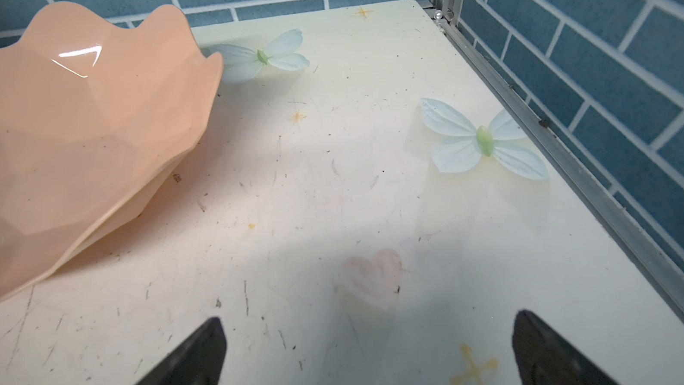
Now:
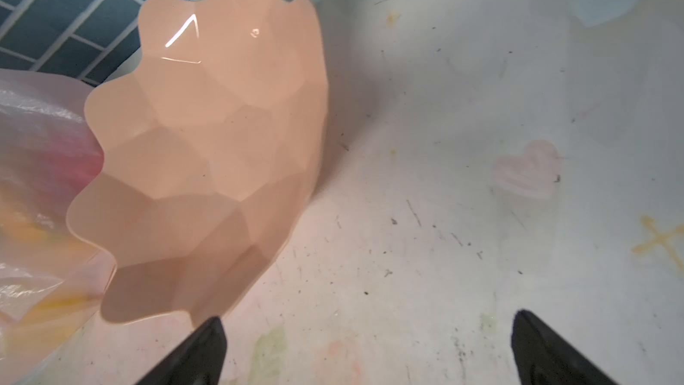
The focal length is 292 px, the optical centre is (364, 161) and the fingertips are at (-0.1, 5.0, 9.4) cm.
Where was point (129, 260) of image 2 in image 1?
out of view
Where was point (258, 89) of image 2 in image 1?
[137, 125]
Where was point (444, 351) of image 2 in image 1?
out of view
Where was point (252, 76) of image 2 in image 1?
[138, 112]
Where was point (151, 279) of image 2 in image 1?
out of view
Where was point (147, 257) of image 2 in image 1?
out of view
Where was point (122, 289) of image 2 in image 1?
out of view
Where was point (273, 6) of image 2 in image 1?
[190, 58]
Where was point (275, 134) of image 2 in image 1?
[127, 172]
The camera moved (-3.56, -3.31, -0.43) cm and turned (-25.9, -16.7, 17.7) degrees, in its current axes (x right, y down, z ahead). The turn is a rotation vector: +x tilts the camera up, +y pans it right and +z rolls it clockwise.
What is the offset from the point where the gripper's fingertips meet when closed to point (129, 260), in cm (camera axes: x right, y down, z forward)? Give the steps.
Same point in image 1: out of view, so can't triangulate
Depth by eye ≈ 23.3 cm
Right of the camera ≈ -18.9 cm
Down from the camera ≈ 7.4 cm
Offset = (right, down, depth) - fingertips = (-18.9, 7.4, 23.3) - (-0.1, 5.0, 9.4) = (-18.8, 2.4, 13.9) cm
Is that point where the fingertips would close? no
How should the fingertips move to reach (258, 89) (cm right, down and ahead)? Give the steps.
Same point in image 1: (137, 125)
Lens distortion: small
With the camera's turn undone = (137, 125) rotated by (25.9, 16.7, -17.7) degrees = (216, 53)
Disparity in x = 216 - 258 = -42 px
Pixels from centre = 216 - 364 = -148 px
Depth = (focal length × move right - pixels from centre × move ahead) / disparity = (292 × (-3.56) - (-148) × (-0.43)) / (-42) = (-1039.52 - 63.64) / (-42) = -1103.16 / (-42) = 26.3 cm
Right of the camera ≈ -9.5 cm
Down from the camera ≈ -6.0 cm
Offset = (right, down, depth) - fingertips = (-9.5, -6.0, 26.3) - (-0.1, 5.0, 9.4) = (-9.4, -11.0, 16.9) cm
Is that point where the fingertips would close? no
